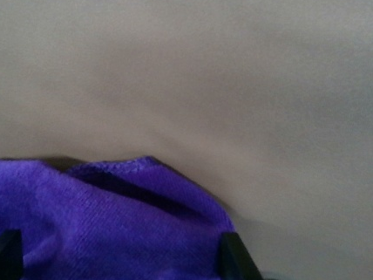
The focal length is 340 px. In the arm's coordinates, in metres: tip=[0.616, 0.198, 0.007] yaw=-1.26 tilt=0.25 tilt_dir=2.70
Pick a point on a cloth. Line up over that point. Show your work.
Cloth: at (84, 211)
Going straight down, the gripper lands at: (124, 238)
Gap right in the image ~ -0.011 m
Gap up in the image ~ 0.027 m
Image right, in the arm's axes = (cos(yaw), sin(yaw)) = (cos(-1.26), sin(-1.26)) = (0.306, -0.952)
Image up, in the arm's axes = (-sin(yaw), cos(yaw)) = (0.952, 0.306)
Move = gap right * image right + gap up * image up = -0.011 * (0.306, -0.952) + 0.027 * (0.952, 0.306) = (0.022, 0.019) m
New position = tip + move = (0.616, 0.198) + (0.022, 0.019) = (0.638, 0.217) m
Length of the move = sqrt(0.022**2 + 0.019**2) = 0.029 m
Already lined up (within 0.02 m)? 0.029 >= 0.02, so no
